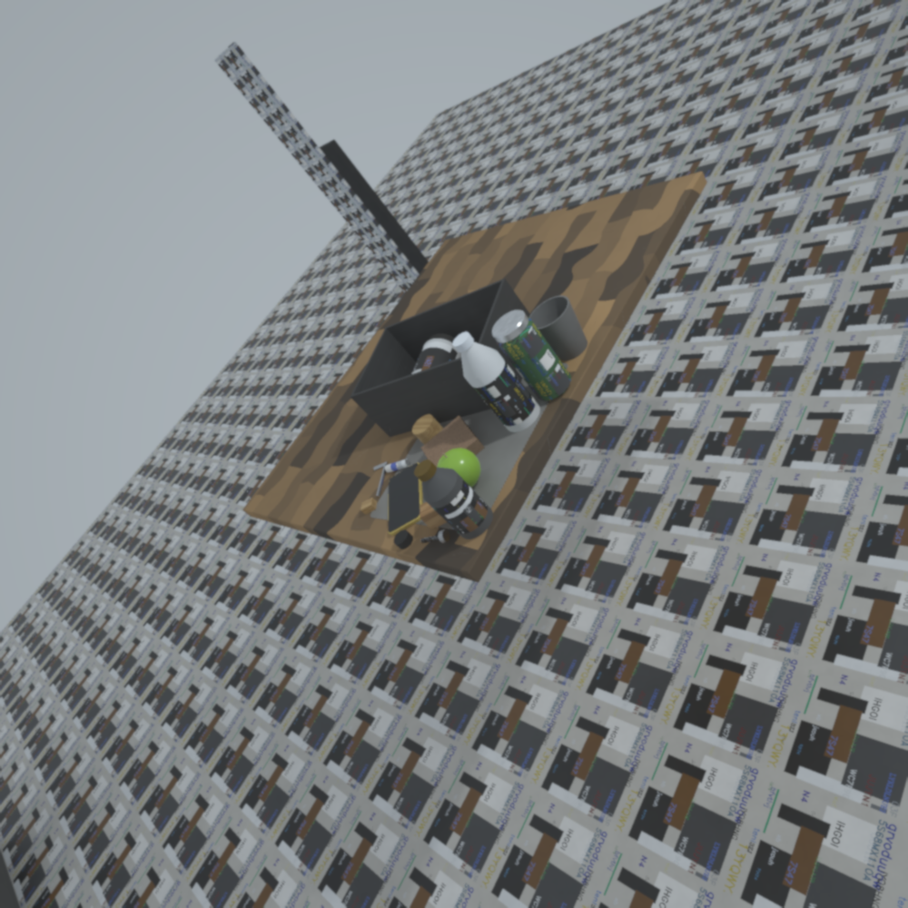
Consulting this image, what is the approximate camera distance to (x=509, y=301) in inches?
49.55

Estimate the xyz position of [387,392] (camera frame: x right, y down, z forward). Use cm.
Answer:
(-12.2, -11.2, 128.4)

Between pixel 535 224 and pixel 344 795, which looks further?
pixel 344 795

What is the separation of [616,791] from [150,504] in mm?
3789

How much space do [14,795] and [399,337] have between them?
309.5cm

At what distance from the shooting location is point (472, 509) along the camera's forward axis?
101.5cm

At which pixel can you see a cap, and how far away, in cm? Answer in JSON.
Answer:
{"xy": [403, 539], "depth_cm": 111.9}

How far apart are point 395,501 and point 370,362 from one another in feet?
1.036

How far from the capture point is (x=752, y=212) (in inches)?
106.07

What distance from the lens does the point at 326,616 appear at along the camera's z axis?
264.2cm

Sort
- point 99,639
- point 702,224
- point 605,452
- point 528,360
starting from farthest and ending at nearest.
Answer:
1. point 99,639
2. point 702,224
3. point 605,452
4. point 528,360

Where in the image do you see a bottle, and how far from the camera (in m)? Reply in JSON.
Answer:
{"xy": [454, 499], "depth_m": 0.994}

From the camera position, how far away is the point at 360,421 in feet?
4.953

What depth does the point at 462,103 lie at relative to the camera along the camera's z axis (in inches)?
254.15

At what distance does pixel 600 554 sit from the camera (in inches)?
80.71

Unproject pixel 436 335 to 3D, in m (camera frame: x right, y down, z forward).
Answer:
(-0.035, -0.231, 1.371)

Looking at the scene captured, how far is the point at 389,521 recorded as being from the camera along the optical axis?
1.186 m

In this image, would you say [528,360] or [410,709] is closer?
[528,360]

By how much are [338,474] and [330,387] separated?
268.7 centimetres
